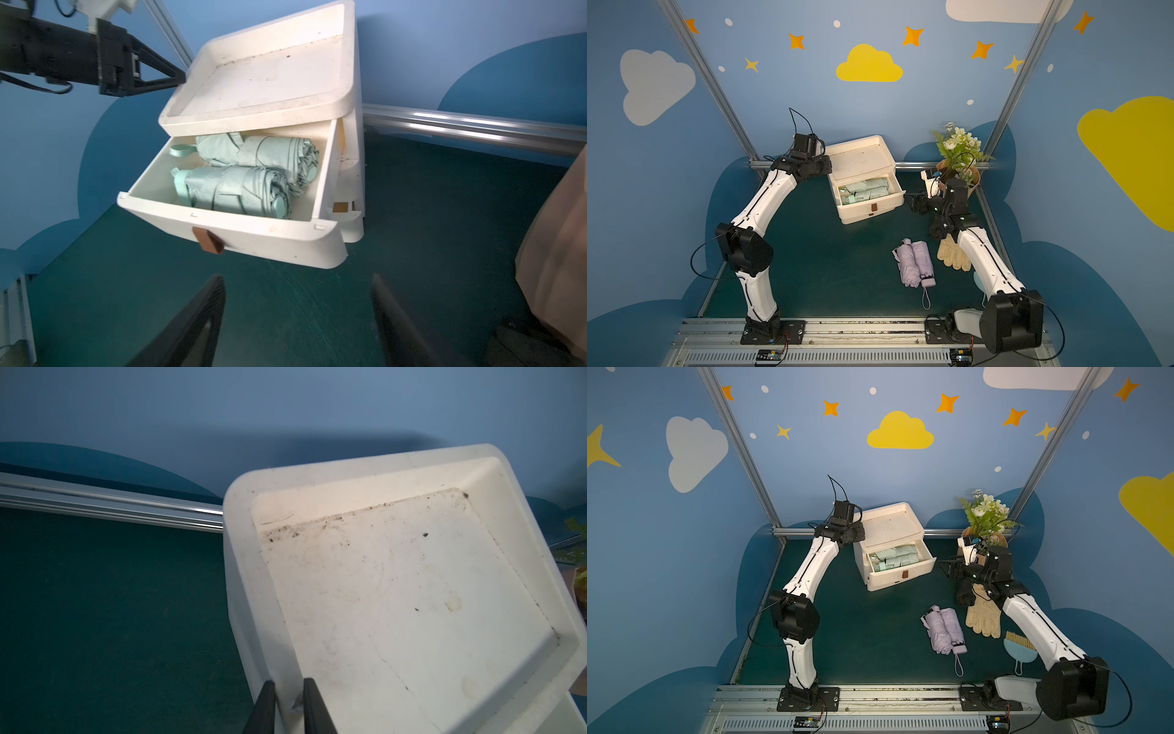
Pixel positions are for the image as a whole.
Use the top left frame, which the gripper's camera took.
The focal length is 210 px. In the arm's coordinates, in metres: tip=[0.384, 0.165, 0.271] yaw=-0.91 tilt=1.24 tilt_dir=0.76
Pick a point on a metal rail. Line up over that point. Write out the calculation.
Metal rail: pixel (476, 127)
Going straight down, the gripper lands at: (350, 355)
Error right in the image: about 0.269 m
Error up in the image: about 0.275 m
Image right, in the arm's axes = (cos(yaw), sin(yaw)) = (cos(-0.91), sin(-0.91)) = (0.614, -0.790)
Image up, in the arm's axes = (-sin(yaw), cos(yaw)) = (0.790, 0.614)
Move = error right * image right + error up * image up = 0.269 * (0.614, -0.790) + 0.275 * (0.790, 0.614) = (0.382, -0.044) m
Target = tip + move = (0.384, 0.165) + (0.382, -0.044) = (0.766, 0.121) m
Length of the move = sqrt(0.382^2 + (-0.044)^2) = 0.385 m
Already lined up (within 0.02 m)? 0.385 >= 0.02, so no
